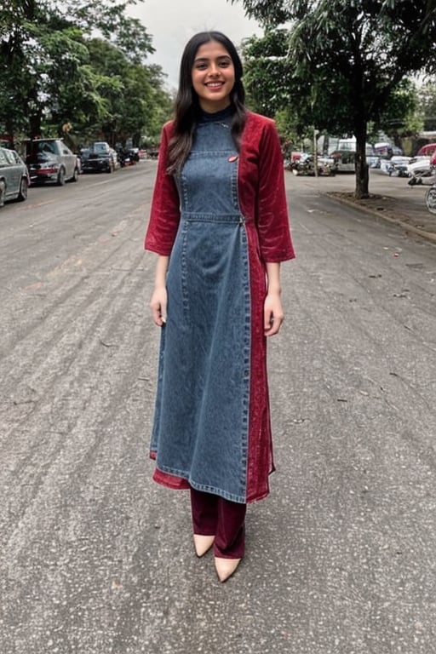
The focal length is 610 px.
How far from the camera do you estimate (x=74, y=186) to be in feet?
76.2

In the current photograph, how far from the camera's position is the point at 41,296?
20.9 ft

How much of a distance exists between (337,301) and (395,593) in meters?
4.20

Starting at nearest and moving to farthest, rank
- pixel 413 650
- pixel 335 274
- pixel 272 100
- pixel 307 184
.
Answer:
pixel 413 650 < pixel 335 274 < pixel 272 100 < pixel 307 184

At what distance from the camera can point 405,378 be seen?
4.23 m

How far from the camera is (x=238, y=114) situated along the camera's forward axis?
7.12 ft

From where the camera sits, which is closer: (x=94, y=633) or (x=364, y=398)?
(x=94, y=633)

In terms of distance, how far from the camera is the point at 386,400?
3.87m

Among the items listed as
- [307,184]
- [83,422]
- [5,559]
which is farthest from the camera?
[307,184]

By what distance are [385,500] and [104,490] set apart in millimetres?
1305

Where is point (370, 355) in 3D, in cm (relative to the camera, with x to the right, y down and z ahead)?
(116, 22, 467)

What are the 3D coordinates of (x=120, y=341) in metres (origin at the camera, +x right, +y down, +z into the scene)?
(-0.79, 0.11, 4.97)

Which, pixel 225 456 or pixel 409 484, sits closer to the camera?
pixel 225 456

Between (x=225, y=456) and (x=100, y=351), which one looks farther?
(x=100, y=351)

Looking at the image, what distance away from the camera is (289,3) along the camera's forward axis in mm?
12648

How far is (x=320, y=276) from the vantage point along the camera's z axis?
739 centimetres

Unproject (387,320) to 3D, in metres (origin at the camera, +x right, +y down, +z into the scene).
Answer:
(1.54, -0.06, 5.58)

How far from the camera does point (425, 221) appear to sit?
12.2 meters

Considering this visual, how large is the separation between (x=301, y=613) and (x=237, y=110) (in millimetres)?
1781

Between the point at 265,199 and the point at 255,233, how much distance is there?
5.0 inches

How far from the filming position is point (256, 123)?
215 cm

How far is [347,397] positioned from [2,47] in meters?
18.6

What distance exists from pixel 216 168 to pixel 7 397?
97.1 inches
